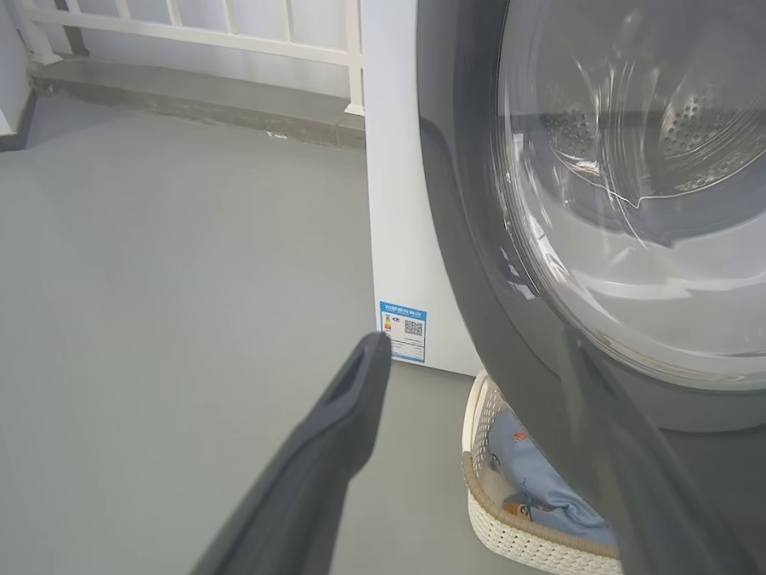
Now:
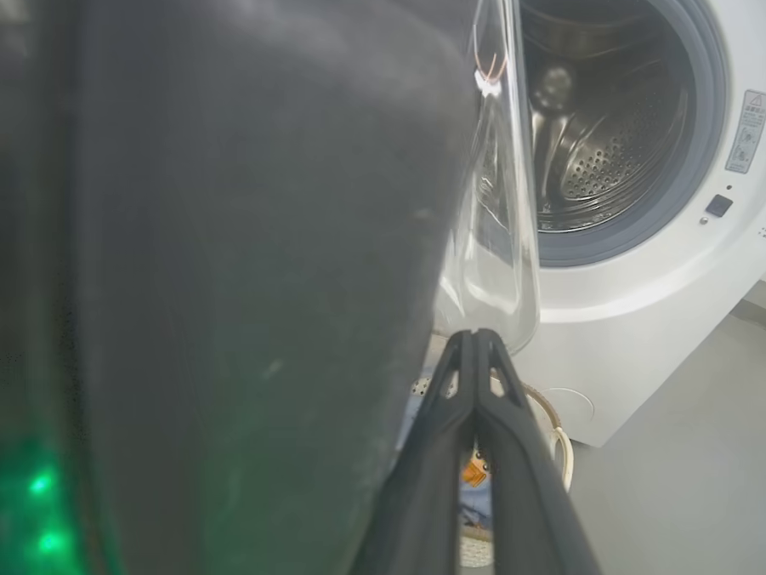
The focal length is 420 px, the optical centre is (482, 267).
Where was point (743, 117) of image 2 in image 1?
out of view
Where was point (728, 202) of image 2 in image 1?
out of view
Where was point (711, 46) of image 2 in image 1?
out of view
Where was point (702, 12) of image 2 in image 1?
out of view
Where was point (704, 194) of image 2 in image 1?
out of view
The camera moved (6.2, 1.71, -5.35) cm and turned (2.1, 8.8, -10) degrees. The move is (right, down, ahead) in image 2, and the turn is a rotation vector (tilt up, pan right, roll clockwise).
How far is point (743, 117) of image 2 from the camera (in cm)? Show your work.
Match in image 1: out of view, so can't triangulate
Depth by eye ≈ 41.3 cm
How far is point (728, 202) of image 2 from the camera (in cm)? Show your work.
Match in image 1: out of view, so can't triangulate
Depth by eye ≈ 46.0 cm
